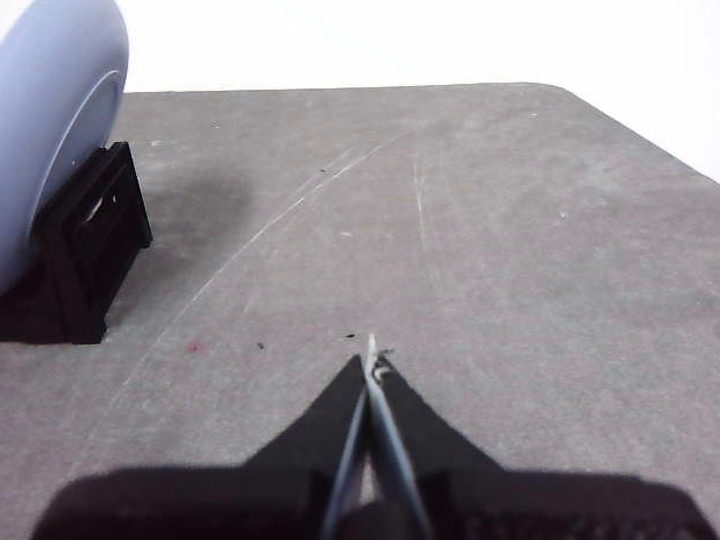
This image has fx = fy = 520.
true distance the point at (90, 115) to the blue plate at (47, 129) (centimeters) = 4.2
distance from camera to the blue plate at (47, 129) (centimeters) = 23.6
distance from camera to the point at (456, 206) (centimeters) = 44.8
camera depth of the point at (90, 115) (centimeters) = 27.4
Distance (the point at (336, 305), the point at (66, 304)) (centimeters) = 15.2
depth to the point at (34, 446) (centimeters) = 24.7
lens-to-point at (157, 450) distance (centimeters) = 24.6
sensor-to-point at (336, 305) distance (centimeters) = 33.5
